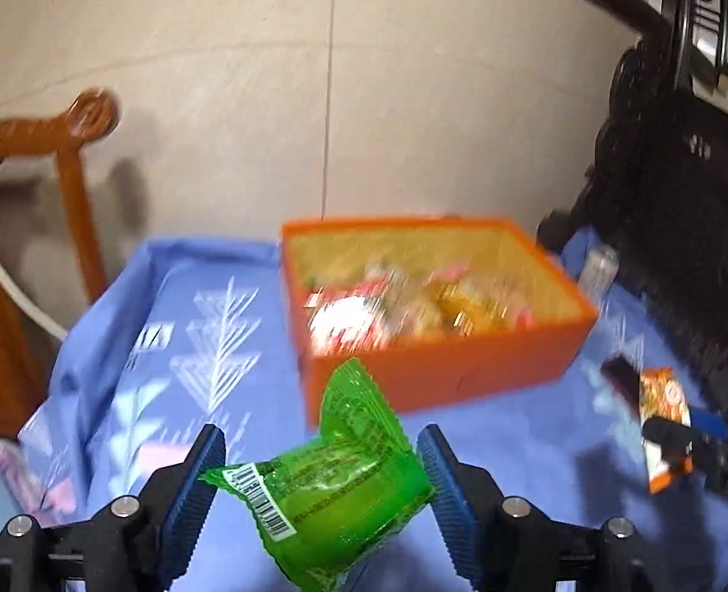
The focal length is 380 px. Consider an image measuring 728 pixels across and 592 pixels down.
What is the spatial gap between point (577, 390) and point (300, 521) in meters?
0.472

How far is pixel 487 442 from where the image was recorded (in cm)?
37.3

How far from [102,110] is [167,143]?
0.536 ft

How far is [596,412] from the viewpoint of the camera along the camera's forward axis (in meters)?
0.411

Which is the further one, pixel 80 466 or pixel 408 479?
pixel 80 466

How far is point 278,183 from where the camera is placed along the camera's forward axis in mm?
543

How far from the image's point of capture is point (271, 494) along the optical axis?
0.084 metres

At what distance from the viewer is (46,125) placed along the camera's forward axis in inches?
10.68

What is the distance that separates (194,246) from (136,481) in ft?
1.125

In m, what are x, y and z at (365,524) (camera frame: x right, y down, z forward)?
(0.002, 0.057, 0.083)

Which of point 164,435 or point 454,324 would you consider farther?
point 454,324

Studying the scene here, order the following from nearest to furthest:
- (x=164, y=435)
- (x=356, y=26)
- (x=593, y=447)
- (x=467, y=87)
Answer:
(x=164, y=435)
(x=593, y=447)
(x=356, y=26)
(x=467, y=87)

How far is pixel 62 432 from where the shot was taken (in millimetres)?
353

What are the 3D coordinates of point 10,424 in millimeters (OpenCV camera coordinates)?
(-601, 203, 413)

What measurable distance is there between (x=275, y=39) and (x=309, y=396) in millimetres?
440

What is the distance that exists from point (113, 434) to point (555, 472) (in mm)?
501

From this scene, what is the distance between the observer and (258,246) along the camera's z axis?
0.564 metres

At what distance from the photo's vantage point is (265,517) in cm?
8.0

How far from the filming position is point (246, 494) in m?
0.082

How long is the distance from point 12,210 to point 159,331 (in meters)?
0.365

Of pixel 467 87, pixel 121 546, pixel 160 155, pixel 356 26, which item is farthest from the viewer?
pixel 467 87

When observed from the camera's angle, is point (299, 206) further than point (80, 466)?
Yes

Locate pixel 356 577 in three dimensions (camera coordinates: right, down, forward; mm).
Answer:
(0, 229, 252)
